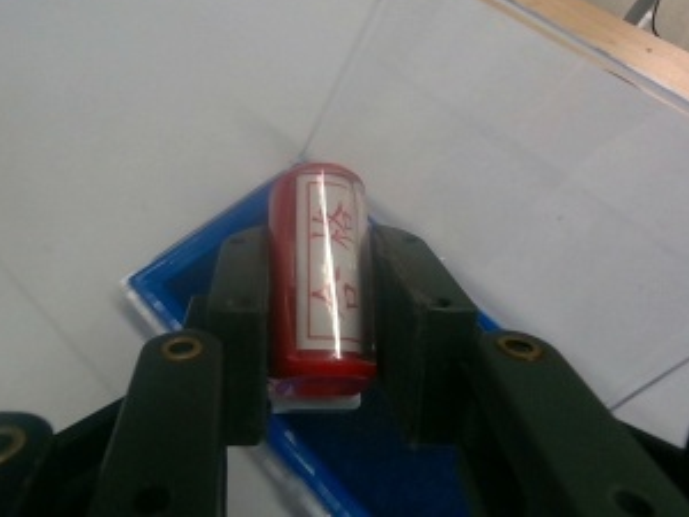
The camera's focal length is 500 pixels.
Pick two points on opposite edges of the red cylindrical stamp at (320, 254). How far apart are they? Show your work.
Real size ≈ 4.7 cm
Opposite edges: (319, 164), (323, 396)
Size in pixels = √((323 - 319)² + (396 - 164)²) = 232 px
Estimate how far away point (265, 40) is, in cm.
26.4
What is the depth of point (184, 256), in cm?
17.1
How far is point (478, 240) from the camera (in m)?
0.205
